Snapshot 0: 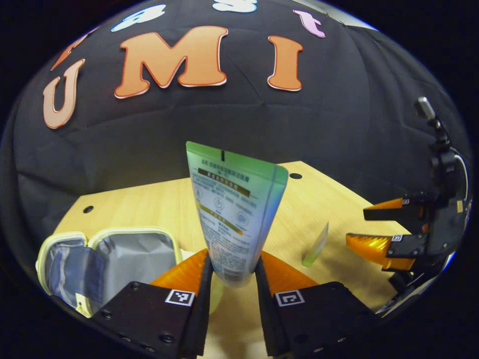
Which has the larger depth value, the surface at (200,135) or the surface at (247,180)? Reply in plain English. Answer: The surface at (200,135) is further away.
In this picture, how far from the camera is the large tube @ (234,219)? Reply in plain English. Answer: Roughly 3.0 inches.
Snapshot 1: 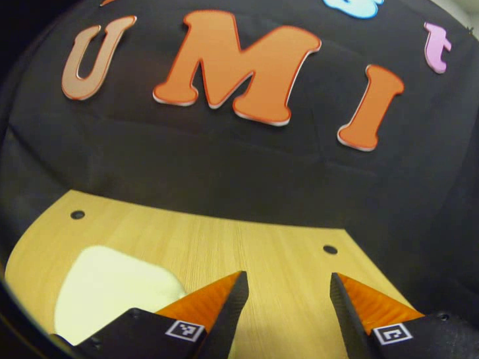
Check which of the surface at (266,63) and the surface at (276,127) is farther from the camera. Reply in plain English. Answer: The farther one is the surface at (276,127).
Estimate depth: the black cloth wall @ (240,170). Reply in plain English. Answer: 22.9 inches from the camera.
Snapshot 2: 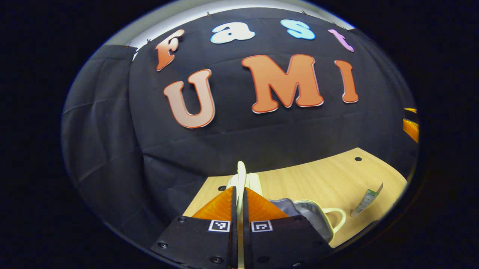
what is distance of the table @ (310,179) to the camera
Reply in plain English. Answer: The depth is 19.8 inches.
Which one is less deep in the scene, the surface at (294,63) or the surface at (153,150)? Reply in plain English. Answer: The surface at (294,63) is closest.
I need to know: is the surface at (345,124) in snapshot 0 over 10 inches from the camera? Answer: Yes.
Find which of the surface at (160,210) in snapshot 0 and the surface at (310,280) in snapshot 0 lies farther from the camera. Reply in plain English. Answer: The surface at (160,210) in snapshot 0, by depth.
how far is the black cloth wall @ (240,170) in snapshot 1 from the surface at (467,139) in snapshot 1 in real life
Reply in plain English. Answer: It comes to 26.4 inches.
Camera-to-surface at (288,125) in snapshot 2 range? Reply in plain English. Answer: Around 24.0 inches.
